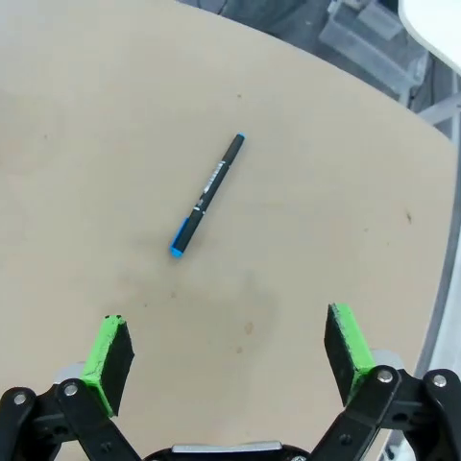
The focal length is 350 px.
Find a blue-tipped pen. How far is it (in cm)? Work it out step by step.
Pixel: (207, 195)
Endpoints: (173, 256), (239, 133)
Apparent size = sqrt((239 - 173)^2 + (256 - 133)^2) = 140 px
Physical size: about 13.3 cm
Depth = focal length * physical size / apparent size = 350 * 13.3 / 140 = 33.2 cm
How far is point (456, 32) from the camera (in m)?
0.44
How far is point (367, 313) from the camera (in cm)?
34.9
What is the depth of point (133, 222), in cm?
30.6
